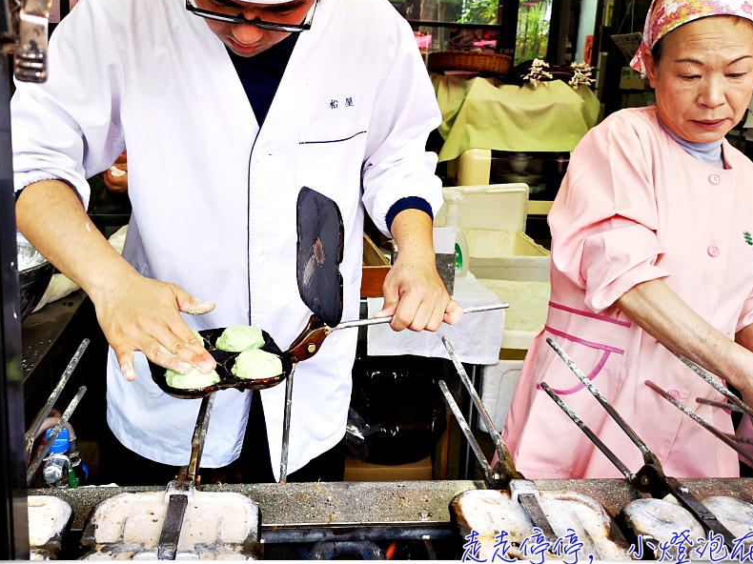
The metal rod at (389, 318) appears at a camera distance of 1.15 m.
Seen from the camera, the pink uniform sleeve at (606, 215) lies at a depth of 1.27 m.
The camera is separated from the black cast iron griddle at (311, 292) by 1.23 m.
